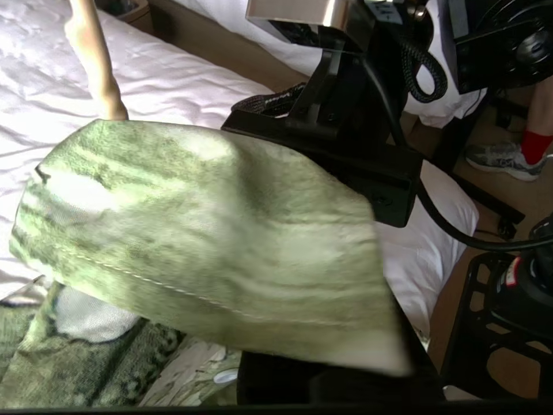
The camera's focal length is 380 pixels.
Could you estimate how far point (546,169) is from the camera?
Options: 3.280 meters | 1.508 meters
1.508 meters
Let me know whether point (7,30) is farther from the camera than 0.34 meters.
Options: No | Yes
Yes
Work out how far point (479,199) is from the camera's viewpoint.
Options: 0.751 meters | 1.400 meters | 2.609 meters
1.400 meters
Is point (34,118) located more distant from the camera compared to point (506,127)?
Options: No | Yes
No
I want the one farther from the camera, point (180,85) or point (467,362).
Options: point (180,85) | point (467,362)
point (180,85)
Straight-line distance, point (467,362) to point (34,118)?
Options: 0.731 meters | 1.216 meters
0.731 meters
I'd like to know the distance between point (7,30) and point (180,85).
Options: 1.579 meters | 0.759 meters | 0.365 meters
0.365 meters
